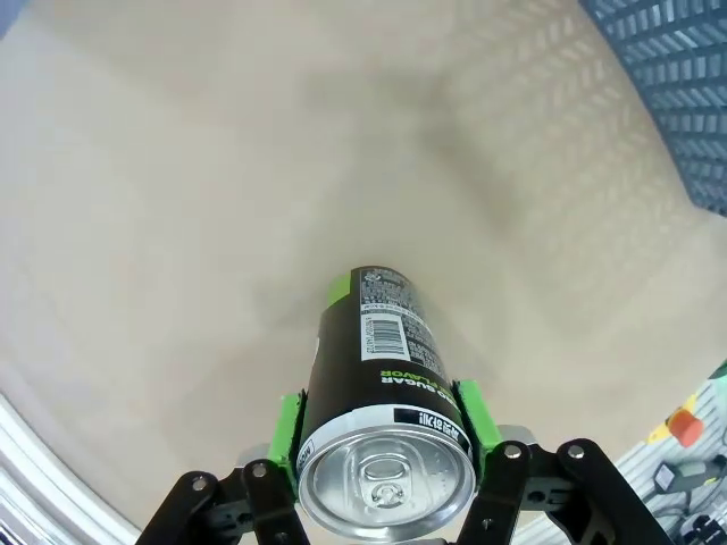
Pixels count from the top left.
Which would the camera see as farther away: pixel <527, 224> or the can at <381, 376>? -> Pixel <527, 224> lies farther out.
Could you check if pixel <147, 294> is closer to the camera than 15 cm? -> no
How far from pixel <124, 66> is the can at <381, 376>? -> Close to 0.230 m.
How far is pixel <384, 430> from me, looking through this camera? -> About 0.101 m.
